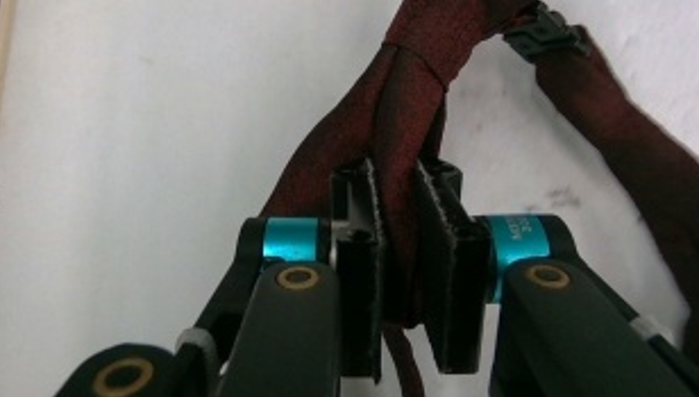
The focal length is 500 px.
Q1. Determine the distance from the surface at <563, 266> to the cloth at <405, 191>. Answer in cm. Round it. Spell it out.
A1. Three centimetres.

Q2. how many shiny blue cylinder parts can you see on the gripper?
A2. there are two shiny blue parts.

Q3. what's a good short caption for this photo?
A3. robot gripper holding dark red fabric

Q4. How far does the camera sit from the cloth at <405, 191>? Answer in cm. Round it. Spell it out.
A4. Ten centimetres.

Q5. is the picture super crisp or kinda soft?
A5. kinda soft and a bit grainy

Q6. Depth estimate for the surface at <557, 266>, please. Answer in cm. Round it. Spell it out.
A6. Seven centimetres.

Q7. Nearer to camera: the surface at <563, 266>, or the surface at <60, 257>?
A7. The surface at <563, 266>.

